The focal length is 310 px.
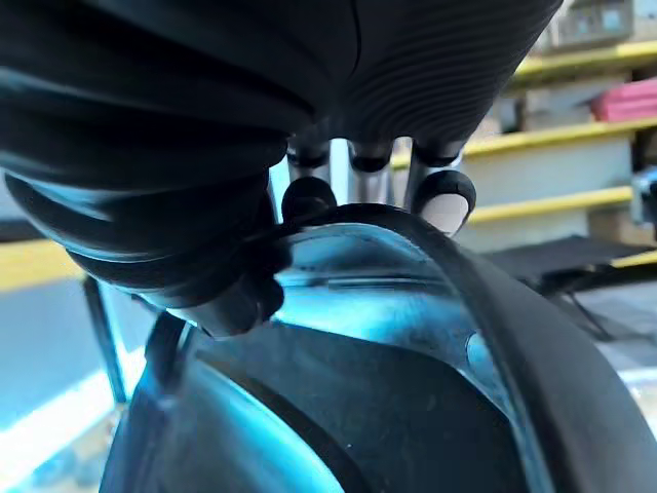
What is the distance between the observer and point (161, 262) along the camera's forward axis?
0.064 metres

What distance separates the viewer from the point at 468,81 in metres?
0.069

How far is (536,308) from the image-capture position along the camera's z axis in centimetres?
7.1

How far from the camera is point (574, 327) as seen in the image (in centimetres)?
7.8

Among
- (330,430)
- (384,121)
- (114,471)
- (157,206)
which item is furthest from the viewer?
(114,471)

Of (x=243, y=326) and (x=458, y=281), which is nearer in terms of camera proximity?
(x=458, y=281)

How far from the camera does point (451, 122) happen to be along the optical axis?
8.4 centimetres

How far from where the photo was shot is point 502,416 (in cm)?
9.7

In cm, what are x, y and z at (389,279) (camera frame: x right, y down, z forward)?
(2.1, 0.6, 9.6)

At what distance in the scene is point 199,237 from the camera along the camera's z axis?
6.3cm

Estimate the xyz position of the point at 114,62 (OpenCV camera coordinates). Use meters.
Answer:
(-0.025, -0.024, 0.037)

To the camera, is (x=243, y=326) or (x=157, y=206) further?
(x=243, y=326)

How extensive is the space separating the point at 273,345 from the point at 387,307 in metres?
0.060

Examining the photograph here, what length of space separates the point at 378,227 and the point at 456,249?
18mm

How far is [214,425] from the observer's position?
15.2 cm

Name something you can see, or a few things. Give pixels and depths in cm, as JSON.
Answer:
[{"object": "housing", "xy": [412, 402], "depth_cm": 11.5}]

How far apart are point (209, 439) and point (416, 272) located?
134mm
